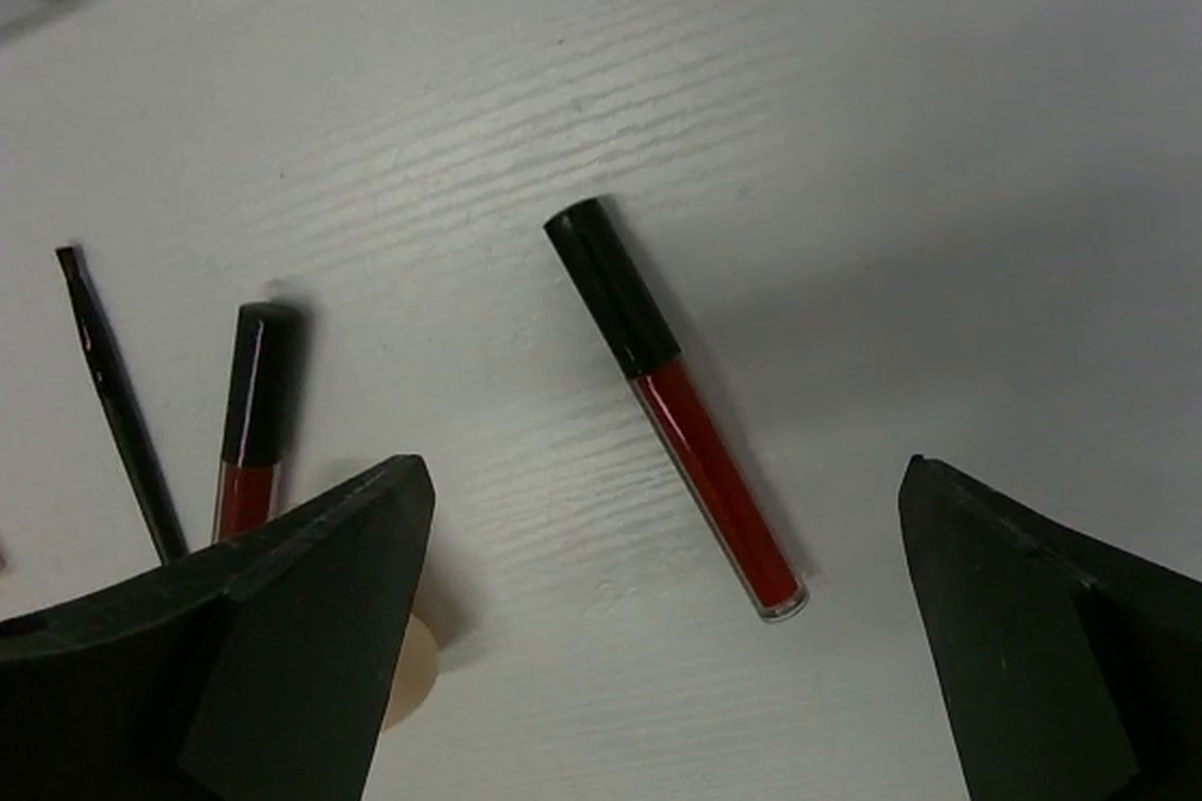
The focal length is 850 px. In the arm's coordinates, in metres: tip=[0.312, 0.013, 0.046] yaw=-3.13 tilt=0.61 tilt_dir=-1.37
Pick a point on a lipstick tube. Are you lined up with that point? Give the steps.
Lipstick tube: pixel (675, 408)
Going straight down, the gripper lands at: (685, 412)
Offset right in the picture ~ -0.002 m
Offset up in the picture ~ 0.001 m
Picture right, in the arm's axes = (cos(yaw), sin(yaw)) = (cos(-3.13), sin(-3.13)) = (-1.000, -0.012)
Picture up, in the arm's axes = (-sin(yaw), cos(yaw)) = (0.012, -1.000)
Move = offset right * picture right + offset up * picture up = -0.002 * (-1.000, -0.012) + 0.001 * (0.012, -1.000) = (0.002, -0.001) m
New position = tip + move = (0.312, 0.013) + (0.002, -0.001) = (0.314, 0.012) m
Distance to move = sqrt(0.002**2 + (-0.001)**2) = 0.002 m
Lined up (within 0.02 m)? 0.002 < 0.02, so yes
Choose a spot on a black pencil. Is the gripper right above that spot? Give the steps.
Black pencil: pixel (113, 382)
Going straight down, the gripper lands at: (685, 412)
Offset right in the picture ~ -0.145 m
Offset up in the picture ~ 0.001 m
Picture right, in the arm's axes = (cos(yaw), sin(yaw)) = (cos(-3.13), sin(-3.13)) = (-1.000, -0.012)
Picture up, in the arm's axes = (-sin(yaw), cos(yaw)) = (0.012, -1.000)
Move = offset right * picture right + offset up * picture up = -0.145 * (-1.000, -0.012) + 0.001 * (0.012, -1.000) = (0.145, 0.001) m
New position = tip + move = (0.312, 0.013) + (0.145, 0.001) = (0.457, 0.014) m
Distance to move = sqrt(0.145**2 + 0.001**2) = 0.145 m
Lined up (within 0.02 m)? 0.145 >= 0.02, so no
